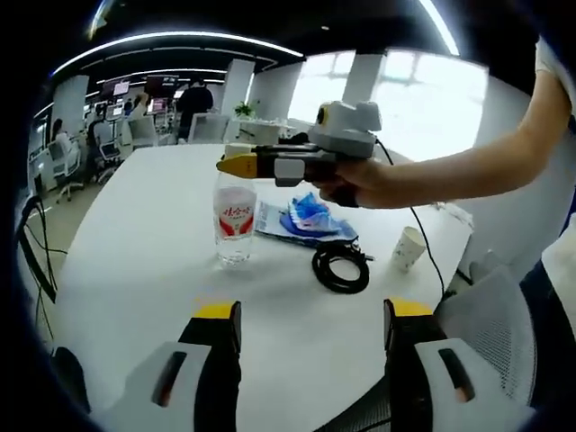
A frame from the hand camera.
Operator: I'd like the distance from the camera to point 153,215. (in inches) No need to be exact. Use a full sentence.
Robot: The camera sees point 153,215 at a depth of 12 inches.
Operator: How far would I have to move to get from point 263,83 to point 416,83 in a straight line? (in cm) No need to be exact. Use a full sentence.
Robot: The direct distance between point 263,83 and point 416,83 works out to 502 centimeters.
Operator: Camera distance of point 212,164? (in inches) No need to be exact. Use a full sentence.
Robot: Point 212,164 is at a depth of 25 inches.
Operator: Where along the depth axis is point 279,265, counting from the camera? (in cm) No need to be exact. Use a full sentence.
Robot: From the viewpoint of this photo, point 279,265 is 31 centimeters away.
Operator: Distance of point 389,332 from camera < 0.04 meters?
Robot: no
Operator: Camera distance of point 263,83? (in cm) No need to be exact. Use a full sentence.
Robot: The range from the camera to point 263,83 is 494 centimeters.
